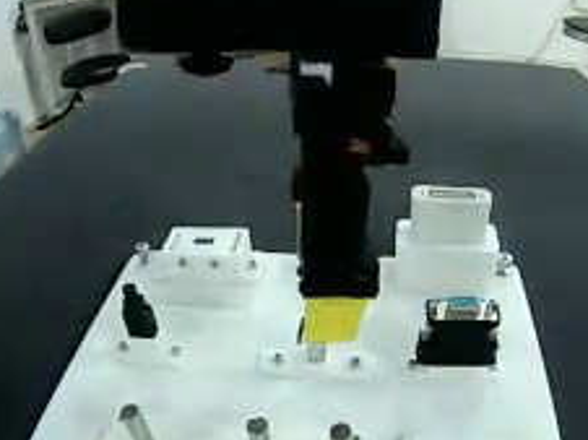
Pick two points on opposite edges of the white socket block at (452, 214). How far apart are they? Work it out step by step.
Physical size ≈ 4.4 cm
Edges: (412, 214), (490, 214)
Size in pixels = 490 - 412 = 78 px
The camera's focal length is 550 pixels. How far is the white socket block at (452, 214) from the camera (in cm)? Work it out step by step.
Depth = focal length · physical size / size in pixels = 550 · 4.4 / 78 = 31.0 cm
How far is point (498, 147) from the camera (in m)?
0.49
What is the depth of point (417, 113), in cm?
56.5
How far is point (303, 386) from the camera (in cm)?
26.6
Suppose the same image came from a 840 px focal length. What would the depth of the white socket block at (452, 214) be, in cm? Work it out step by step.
Depth = focal length · physical size / size in pixels = 840 · 4.4 / 78 = 47.4 cm
